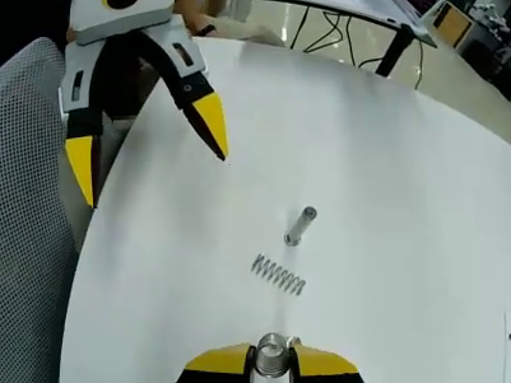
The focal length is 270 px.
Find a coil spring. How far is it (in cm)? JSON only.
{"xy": [265, 269], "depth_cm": 25.2}
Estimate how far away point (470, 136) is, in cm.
43.5
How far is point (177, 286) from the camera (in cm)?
23.1
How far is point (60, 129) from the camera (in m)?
0.20
